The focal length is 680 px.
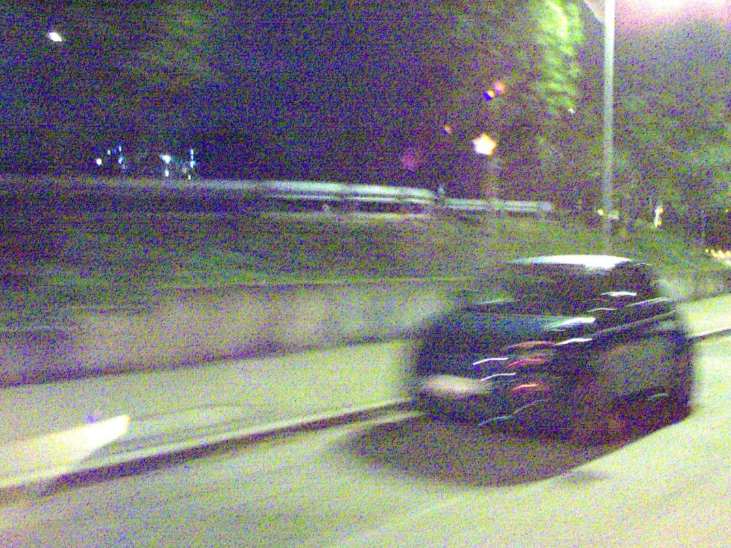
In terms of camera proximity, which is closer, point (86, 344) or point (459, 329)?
point (459, 329)

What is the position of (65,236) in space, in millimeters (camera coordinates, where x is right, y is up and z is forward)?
(-3948, 471, 8526)

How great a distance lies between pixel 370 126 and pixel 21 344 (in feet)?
213

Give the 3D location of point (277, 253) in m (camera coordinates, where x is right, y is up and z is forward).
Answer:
(-1.37, 0.31, 10.30)

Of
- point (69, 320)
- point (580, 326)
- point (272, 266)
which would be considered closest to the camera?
point (580, 326)

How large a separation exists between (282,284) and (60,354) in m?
3.06

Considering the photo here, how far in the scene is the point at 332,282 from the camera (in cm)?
965

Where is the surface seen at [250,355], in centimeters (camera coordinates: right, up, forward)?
(-148, -99, 855)

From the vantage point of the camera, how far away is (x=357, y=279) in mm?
9997

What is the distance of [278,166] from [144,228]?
68.8 meters

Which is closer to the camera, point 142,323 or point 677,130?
point 142,323

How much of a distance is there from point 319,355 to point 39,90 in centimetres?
1318

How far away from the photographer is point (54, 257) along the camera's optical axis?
8.21 meters

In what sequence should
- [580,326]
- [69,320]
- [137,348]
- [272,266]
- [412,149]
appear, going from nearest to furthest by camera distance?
[580,326], [69,320], [137,348], [272,266], [412,149]

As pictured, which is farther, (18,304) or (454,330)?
(18,304)

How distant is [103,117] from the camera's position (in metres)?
10.0

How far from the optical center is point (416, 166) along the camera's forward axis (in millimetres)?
67875

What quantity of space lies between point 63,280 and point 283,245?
3.78 meters

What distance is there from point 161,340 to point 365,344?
325 cm

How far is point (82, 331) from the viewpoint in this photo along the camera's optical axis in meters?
6.89

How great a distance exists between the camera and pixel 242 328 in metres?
8.48

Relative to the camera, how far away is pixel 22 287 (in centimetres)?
734

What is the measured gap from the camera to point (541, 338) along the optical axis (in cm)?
562
